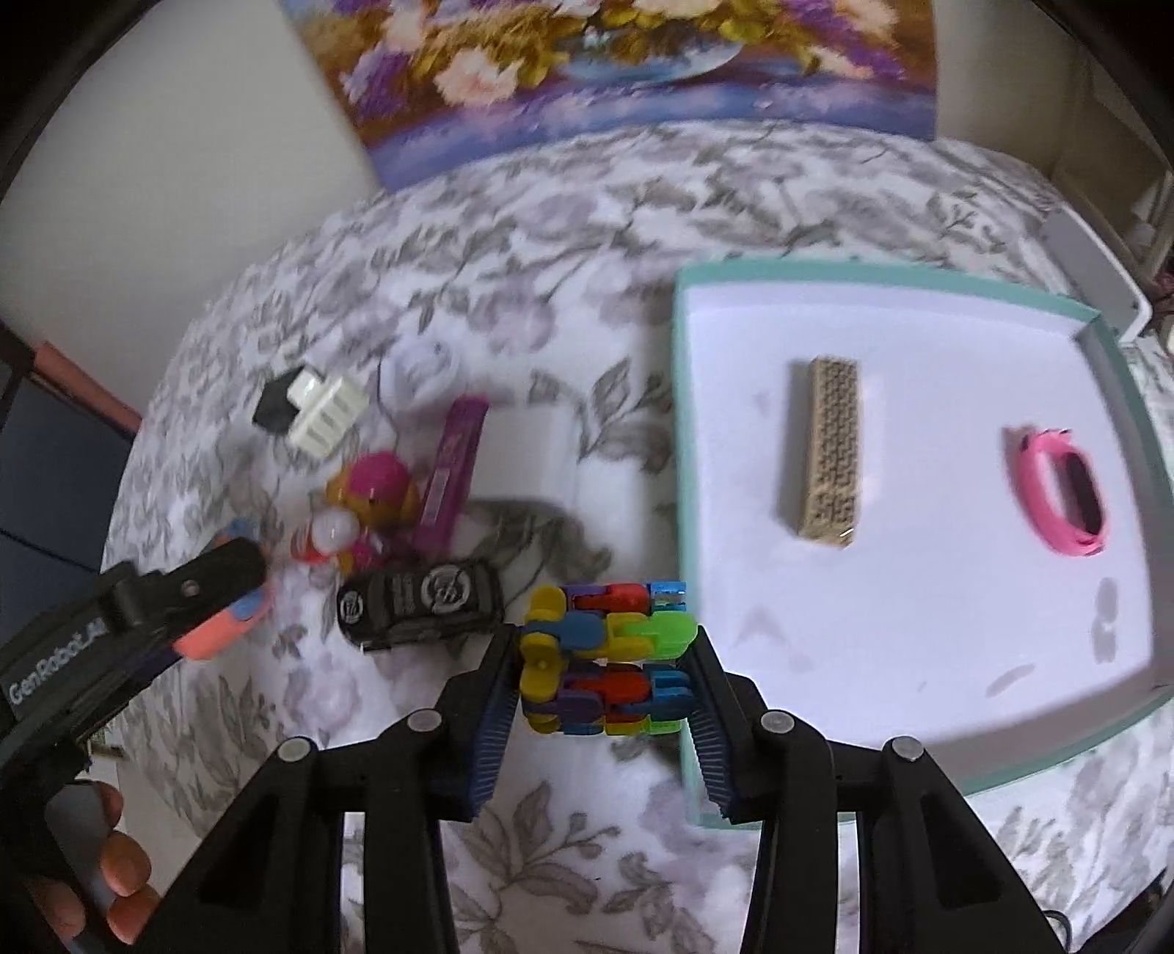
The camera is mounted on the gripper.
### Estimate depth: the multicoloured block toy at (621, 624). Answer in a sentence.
It's 3.8 in away.

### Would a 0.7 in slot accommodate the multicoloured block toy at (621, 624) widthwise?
No

